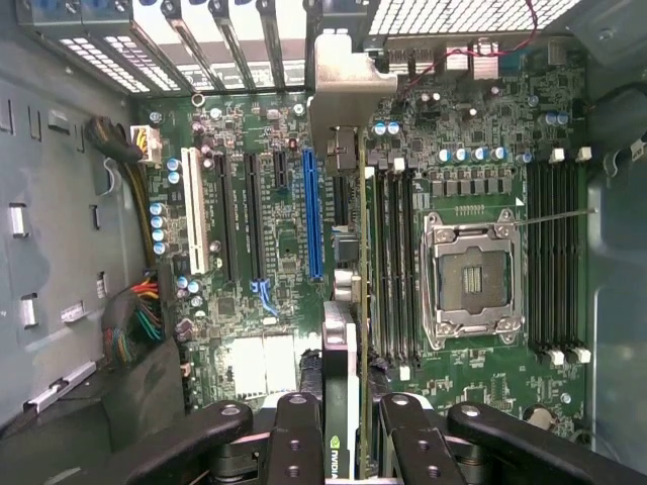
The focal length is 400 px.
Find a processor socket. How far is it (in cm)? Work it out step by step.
Location: (470, 262)
Endpoints: (468, 225), (473, 336)
Apparent size = sqrt((473 - 468)^2 + (336 - 225)^2) = 111 px
Physical size ≈ 8.3 cm
Depth = focal length * physical size / apparent size = 400 * 8.3 / 111 = 29.9 cm
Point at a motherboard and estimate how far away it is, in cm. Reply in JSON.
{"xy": [472, 157], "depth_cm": 28.7}
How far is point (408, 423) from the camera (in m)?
0.098
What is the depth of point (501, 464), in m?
0.095
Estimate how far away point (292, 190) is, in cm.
28.5
